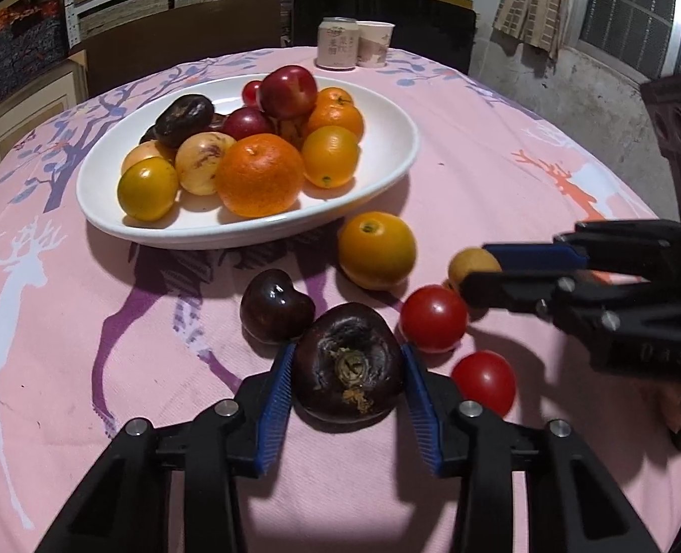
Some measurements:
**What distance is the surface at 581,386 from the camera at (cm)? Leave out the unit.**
12

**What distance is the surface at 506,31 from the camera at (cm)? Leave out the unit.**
99

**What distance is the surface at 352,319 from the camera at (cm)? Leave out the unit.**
11

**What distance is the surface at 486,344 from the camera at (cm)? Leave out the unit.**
14

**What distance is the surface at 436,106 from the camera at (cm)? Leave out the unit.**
33

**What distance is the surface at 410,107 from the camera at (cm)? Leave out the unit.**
32

